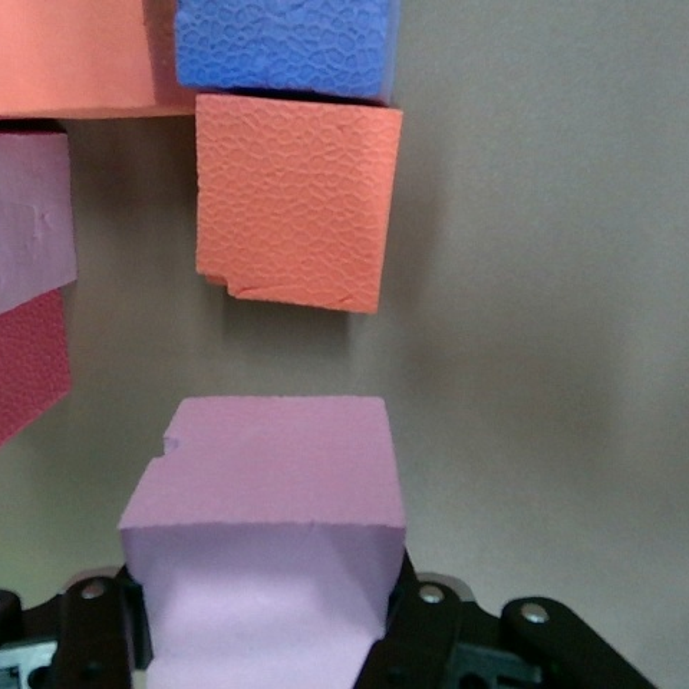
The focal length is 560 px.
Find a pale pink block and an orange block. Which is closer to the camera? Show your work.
Pale pink block: pixel (261, 531), depth ≈ 11.3 cm
Orange block: pixel (297, 175), depth ≈ 16.3 cm
Comparison: 11.3 < 16.3
Answer: pale pink block
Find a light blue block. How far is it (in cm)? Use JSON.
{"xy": [306, 46], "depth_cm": 14.8}
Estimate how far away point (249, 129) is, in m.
0.159
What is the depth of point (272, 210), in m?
0.167
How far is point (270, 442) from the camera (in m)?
0.140
